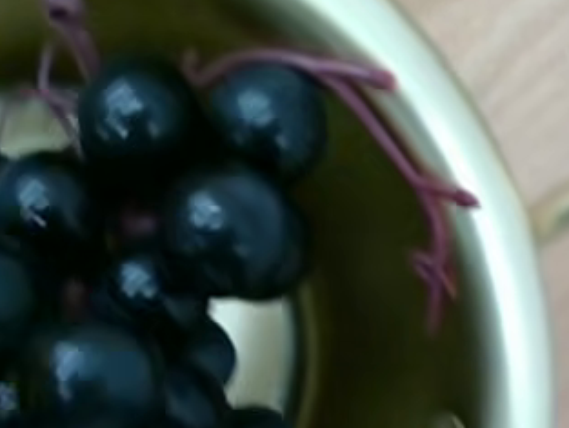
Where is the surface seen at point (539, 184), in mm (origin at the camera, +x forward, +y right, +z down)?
(202, 69, -7)

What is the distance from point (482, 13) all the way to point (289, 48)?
4.10 inches

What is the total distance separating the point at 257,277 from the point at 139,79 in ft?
0.112

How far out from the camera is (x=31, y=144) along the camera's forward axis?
15.9 cm

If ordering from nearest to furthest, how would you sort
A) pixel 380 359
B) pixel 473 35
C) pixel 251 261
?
pixel 251 261 → pixel 380 359 → pixel 473 35

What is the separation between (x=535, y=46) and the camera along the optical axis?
0.201m

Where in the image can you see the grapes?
(117, 350)

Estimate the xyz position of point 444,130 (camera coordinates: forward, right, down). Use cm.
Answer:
(10.8, 2.3, -1.2)

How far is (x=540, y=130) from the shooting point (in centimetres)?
20.2

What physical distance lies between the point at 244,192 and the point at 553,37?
5.28 inches

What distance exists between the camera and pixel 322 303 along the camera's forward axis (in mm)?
168

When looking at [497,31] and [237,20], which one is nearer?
[237,20]

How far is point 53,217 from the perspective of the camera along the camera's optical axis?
106 mm

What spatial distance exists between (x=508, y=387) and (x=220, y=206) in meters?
0.053

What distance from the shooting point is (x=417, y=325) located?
0.129m

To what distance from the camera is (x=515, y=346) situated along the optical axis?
10.9 cm

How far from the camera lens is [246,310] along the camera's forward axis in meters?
0.173

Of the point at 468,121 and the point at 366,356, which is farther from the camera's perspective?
the point at 366,356
